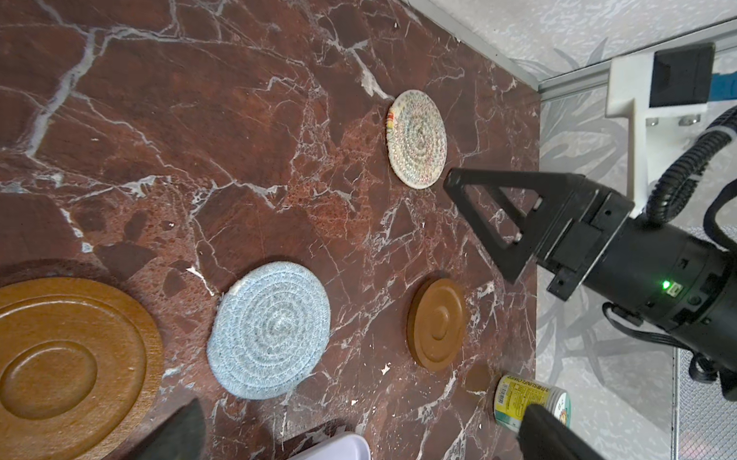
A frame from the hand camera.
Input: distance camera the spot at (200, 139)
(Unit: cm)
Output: Around 24.0 cm.
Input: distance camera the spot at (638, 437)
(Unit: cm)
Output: Around 58.0 cm.
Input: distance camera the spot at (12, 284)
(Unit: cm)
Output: Around 16.9 cm.
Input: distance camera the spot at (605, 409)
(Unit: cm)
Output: Around 61.6 cm.
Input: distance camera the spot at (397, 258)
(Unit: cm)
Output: Around 38.0 cm.
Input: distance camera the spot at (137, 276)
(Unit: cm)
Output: Around 21.5 cm.
